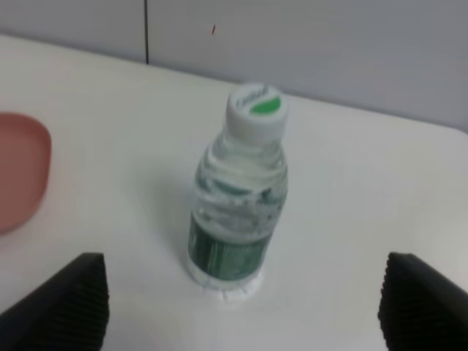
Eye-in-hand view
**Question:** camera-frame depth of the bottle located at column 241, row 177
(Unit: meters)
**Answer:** 0.255 m

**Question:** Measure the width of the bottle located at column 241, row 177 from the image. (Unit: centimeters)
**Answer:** 5.8 cm

